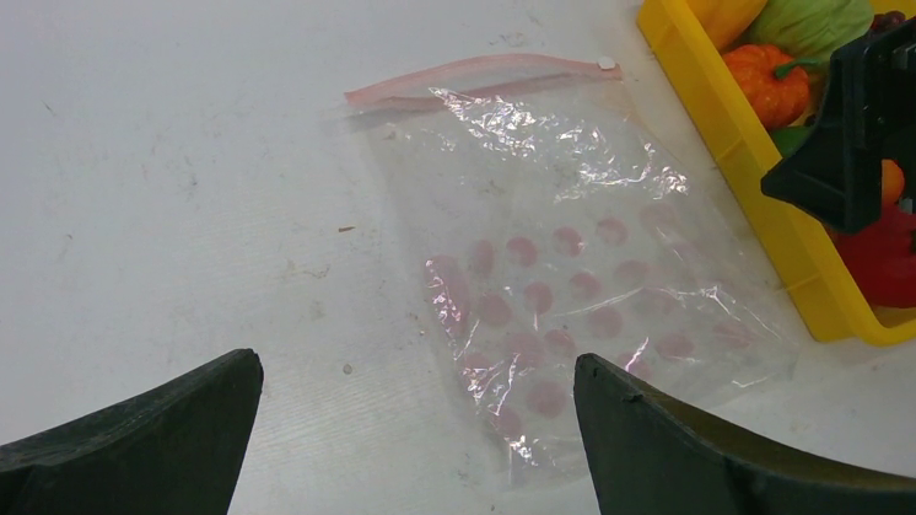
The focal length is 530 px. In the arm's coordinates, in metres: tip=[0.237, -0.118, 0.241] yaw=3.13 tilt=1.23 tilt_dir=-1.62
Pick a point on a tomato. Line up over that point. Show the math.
Tomato: at (901, 255)
Spot straight below the gripper: (389, 437)
Gap right in the image ≈ 0.368 m
Gap up in the image ≈ 0.130 m
Image right, in the arm's axes = (cos(yaw), sin(yaw)) = (cos(3.13), sin(3.13)) = (-1.000, 0.012)
Image up, in the arm's axes = (-sin(yaw), cos(yaw)) = (-0.012, -1.000)
Move = gap right × image right + gap up × image up = 0.368 × (-1.000, 0.012) + 0.130 × (-0.012, -1.000) = (-0.370, -0.126) m
New position = tip + move = (0.237, -0.118) + (-0.370, -0.126) = (-0.133, -0.244) m
Distance to move = √((-0.370)² + (-0.126)²) = 0.391 m
Already lined up (within 0.02 m)? 0.391 ≥ 0.02, so no
